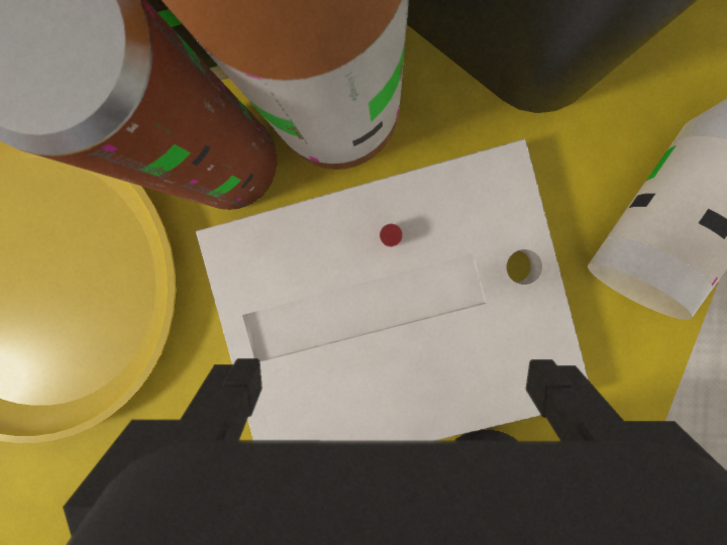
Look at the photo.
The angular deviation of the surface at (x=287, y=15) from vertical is 27°.
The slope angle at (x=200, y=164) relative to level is 90°.
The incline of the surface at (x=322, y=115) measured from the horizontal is 90°.
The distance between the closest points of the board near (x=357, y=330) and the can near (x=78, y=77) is 0.008 metres.
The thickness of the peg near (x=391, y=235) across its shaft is 0.011 metres.
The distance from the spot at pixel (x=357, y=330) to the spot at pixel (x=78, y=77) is 0.158 metres.
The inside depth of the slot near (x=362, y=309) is 0.005 metres.
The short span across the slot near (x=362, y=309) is 0.026 metres.
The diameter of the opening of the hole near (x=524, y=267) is 0.018 metres.
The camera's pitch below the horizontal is 86°.
